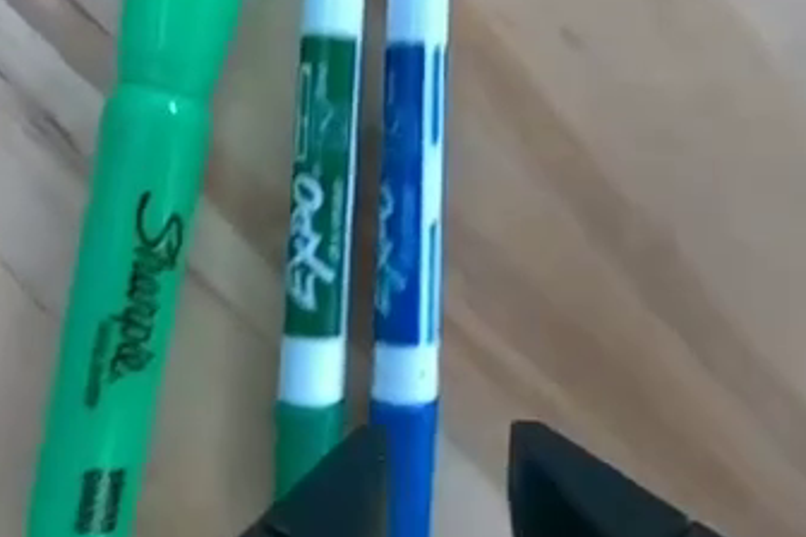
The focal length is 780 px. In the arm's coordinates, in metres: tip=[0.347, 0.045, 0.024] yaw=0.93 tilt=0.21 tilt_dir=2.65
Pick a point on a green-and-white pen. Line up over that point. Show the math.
Green-and-white pen: pixel (320, 176)
Going straight down, the gripper lands at: (448, 406)
Error right in the picture ≈ -0.021 m
Error up in the picture ≈ 0.039 m
Picture right, in the arm's axes = (cos(yaw), sin(yaw)) = (cos(0.93), sin(0.93)) = (0.598, 0.802)
Picture up, in the arm's axes = (-sin(yaw), cos(yaw)) = (-0.802, 0.598)
Move = error right * picture right + error up * picture up = -0.021 * (0.598, 0.802) + 0.039 * (-0.802, 0.598) = (-0.044, 0.006) m
New position = tip + move = (0.347, 0.045) + (-0.044, 0.006) = (0.303, 0.051) m
Length of the move = sqrt((-0.044)^2 + 0.006^2) = 0.044 m
Lined up before moving (within 0.02 m)? 0.044 >= 0.02, so no
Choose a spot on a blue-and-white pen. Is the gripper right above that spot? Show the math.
Blue-and-white pen: pixel (408, 248)
Going straight down, the gripper lands at: (448, 406)
Error right in the picture ≈ -0.007 m
Error up in the picture ≈ 0.027 m
Picture right, in the arm's axes = (cos(yaw), sin(yaw)) = (cos(0.93), sin(0.93)) = (0.598, 0.802)
Picture up, in the arm's axes = (-sin(yaw), cos(yaw)) = (-0.802, 0.598)
Move = error right * picture right + error up * picture up = -0.007 * (0.598, 0.802) + 0.027 * (-0.802, 0.598) = (-0.026, 0.011) m
New position = tip + move = (0.347, 0.045) + (-0.026, 0.011) = (0.321, 0.056) m
Length of the move = sqrt((-0.026)^2 + 0.011^2) = 0.028 m
Lined up (within 0.02 m)? 0.028 >= 0.02, so no
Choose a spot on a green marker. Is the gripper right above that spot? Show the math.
Green marker: pixel (116, 317)
Going straight down, the gripper lands at: (448, 406)
Error right in the picture ≈ -0.053 m
Error up in the picture ≈ 0.017 m
Picture right, in the arm's axes = (cos(yaw), sin(yaw)) = (cos(0.93), sin(0.93)) = (0.598, 0.802)
Picture up, in the arm's axes = (-sin(yaw), cos(yaw)) = (-0.802, 0.598)
Move = error right * picture right + error up * picture up = -0.053 * (0.598, 0.802) + 0.017 * (-0.802, 0.598) = (-0.045, -0.032) m
New position = tip + move = (0.347, 0.045) + (-0.045, -0.032) = (0.302, 0.013) m
Length of the move = sqrt((-0.045)^2 + (-0.032)^2) = 0.055 m
Lined up (within 0.02 m)? 0.055 >= 0.02, so no
